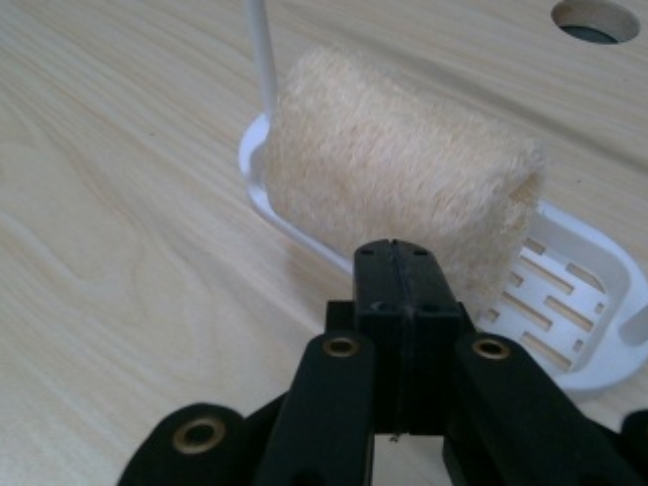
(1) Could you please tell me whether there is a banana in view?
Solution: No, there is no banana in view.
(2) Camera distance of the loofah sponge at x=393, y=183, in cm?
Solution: 11.6 cm.
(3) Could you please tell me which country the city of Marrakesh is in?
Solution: Morocco
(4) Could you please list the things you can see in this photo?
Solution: I can see a loofah, a white slotted tray, a light wood-grain surface with a round hole, and a black gripper.
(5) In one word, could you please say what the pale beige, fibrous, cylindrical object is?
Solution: Loofah
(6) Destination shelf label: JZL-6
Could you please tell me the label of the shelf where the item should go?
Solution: The destination shelf label is JZL-6.
